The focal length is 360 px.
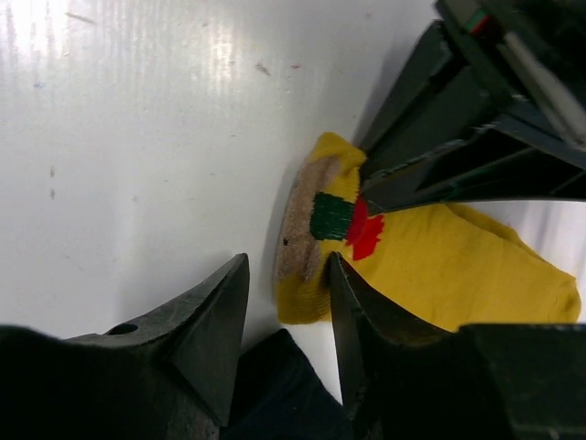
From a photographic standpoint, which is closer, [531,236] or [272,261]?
[272,261]

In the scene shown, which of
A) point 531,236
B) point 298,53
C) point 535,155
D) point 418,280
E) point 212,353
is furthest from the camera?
point 531,236

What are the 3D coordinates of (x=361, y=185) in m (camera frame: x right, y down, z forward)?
(0.024, -0.013, 0.144)

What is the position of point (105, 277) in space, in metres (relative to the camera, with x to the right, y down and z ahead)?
(-0.077, 0.023, 0.141)

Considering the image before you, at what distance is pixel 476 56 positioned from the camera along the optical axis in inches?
4.05

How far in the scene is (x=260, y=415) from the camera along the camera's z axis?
0.169 meters

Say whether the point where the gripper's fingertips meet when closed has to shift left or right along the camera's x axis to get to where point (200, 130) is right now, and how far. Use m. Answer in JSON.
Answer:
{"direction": "left", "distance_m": 0.035}

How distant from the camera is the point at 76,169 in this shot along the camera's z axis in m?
0.129

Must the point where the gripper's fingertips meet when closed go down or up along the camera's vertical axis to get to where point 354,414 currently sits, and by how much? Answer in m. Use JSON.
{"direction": "down", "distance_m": 0.027}

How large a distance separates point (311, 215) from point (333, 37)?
80 mm

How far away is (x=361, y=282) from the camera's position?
11.0 centimetres

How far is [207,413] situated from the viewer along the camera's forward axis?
8.7 centimetres

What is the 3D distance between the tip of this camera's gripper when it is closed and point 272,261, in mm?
21

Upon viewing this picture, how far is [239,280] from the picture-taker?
127 mm

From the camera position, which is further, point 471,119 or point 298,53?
point 298,53

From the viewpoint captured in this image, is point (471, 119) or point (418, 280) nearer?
point (471, 119)

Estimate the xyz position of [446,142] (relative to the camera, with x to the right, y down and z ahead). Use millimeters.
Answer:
(44, -23, 108)

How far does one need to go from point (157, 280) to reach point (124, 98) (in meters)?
0.072

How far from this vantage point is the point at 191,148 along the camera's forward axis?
14.4 cm

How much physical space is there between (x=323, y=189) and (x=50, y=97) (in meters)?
0.102

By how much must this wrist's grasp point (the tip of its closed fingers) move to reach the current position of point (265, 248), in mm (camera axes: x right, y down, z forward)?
(-11, -4, 17)

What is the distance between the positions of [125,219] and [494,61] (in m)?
0.137

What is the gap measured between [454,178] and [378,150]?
1.29 inches

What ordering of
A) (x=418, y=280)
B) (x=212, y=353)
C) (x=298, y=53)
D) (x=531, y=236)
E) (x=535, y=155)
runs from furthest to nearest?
1. (x=531, y=236)
2. (x=418, y=280)
3. (x=298, y=53)
4. (x=535, y=155)
5. (x=212, y=353)

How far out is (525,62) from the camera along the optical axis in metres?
0.094

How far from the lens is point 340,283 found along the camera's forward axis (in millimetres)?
115

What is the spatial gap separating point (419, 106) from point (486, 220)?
123 mm
